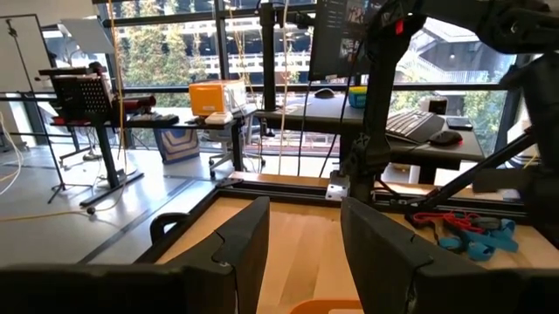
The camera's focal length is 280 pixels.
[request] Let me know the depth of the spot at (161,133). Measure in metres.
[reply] 3.40
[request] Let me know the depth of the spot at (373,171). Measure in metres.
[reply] 0.65
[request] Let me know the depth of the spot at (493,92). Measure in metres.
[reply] 3.03
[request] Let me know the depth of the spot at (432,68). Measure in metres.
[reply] 3.05
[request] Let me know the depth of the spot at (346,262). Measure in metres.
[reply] 0.49
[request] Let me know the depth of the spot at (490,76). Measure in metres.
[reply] 2.99
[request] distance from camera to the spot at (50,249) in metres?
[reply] 1.95
